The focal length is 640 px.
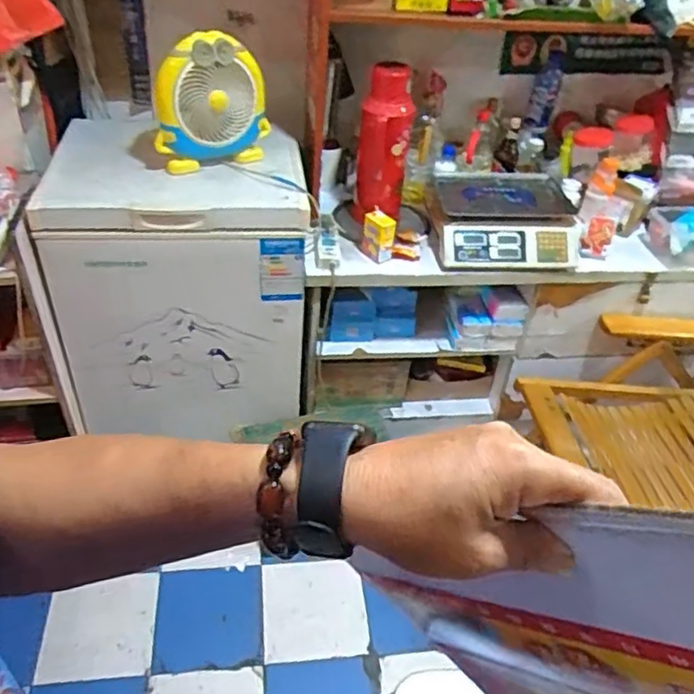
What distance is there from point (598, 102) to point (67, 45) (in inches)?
52.42

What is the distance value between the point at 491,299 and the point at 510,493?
1.387 meters

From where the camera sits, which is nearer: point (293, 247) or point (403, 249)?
point (293, 247)

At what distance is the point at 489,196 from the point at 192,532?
4.833 feet

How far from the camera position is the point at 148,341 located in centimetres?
143.1

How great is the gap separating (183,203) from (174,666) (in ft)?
3.256

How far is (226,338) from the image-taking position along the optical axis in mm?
1471

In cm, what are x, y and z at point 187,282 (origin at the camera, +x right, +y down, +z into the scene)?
(-34.0, -13.6, 135.0)

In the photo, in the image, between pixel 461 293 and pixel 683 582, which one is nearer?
pixel 683 582

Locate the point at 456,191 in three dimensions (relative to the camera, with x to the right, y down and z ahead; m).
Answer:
(0.280, -0.398, 1.653)

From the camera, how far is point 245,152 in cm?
140.1

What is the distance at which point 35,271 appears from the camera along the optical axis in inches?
49.48

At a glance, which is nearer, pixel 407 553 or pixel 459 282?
pixel 407 553

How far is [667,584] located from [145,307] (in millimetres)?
1246

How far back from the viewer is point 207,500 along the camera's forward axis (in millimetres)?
299

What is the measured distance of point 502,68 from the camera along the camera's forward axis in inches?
65.73

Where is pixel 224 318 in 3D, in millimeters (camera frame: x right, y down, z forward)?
(-277, -63, 1427)

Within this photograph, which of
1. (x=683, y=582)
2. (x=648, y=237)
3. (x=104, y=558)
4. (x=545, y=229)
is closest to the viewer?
(x=683, y=582)

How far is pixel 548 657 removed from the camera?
0.404 metres

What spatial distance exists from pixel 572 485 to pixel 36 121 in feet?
5.031

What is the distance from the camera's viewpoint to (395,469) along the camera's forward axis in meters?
0.279

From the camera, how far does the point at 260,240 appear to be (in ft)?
4.346

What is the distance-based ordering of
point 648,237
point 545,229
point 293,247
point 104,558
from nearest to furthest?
point 104,558 → point 293,247 → point 545,229 → point 648,237
